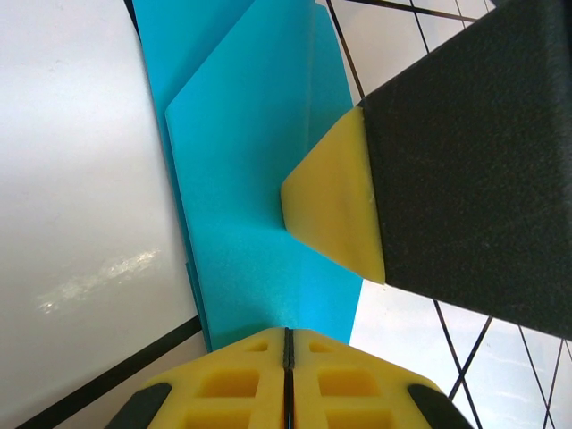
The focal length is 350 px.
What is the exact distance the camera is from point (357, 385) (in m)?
0.072

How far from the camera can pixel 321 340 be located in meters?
0.082

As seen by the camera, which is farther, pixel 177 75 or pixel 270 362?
pixel 177 75

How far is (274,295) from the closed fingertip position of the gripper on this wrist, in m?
0.018

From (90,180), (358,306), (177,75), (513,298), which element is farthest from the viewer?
(358,306)

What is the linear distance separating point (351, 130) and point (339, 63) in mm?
99

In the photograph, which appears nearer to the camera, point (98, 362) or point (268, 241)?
point (98, 362)

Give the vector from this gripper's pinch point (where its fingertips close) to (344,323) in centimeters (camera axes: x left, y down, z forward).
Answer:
(-2.0, 0.4, 3.3)

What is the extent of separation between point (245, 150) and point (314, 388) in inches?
2.85

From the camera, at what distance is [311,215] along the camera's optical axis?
0.292 ft

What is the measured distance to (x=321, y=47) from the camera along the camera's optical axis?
149 millimetres

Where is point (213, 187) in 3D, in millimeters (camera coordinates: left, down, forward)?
(20, -8, 101)

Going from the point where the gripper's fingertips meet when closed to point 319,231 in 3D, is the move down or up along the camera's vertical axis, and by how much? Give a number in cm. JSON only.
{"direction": "up", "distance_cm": 3.0}

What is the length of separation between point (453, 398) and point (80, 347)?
0.560ft

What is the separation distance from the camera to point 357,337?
132 millimetres

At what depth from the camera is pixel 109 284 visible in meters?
0.079

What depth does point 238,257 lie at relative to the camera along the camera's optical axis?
102 mm

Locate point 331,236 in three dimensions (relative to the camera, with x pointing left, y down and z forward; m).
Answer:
(-0.011, 0.004, 0.080)

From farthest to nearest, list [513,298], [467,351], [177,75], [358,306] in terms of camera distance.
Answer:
[467,351] → [358,306] → [177,75] → [513,298]

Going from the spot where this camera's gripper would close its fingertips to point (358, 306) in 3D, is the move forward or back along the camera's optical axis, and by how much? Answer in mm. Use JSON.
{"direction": "forward", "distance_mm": 42}

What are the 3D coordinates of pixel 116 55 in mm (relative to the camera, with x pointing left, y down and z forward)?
(43, -41, 90)

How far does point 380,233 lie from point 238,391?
0.044m

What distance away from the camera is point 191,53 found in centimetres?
10.6

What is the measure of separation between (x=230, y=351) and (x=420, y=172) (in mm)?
54

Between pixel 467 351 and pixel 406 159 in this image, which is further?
pixel 467 351

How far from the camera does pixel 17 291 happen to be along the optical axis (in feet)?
0.223
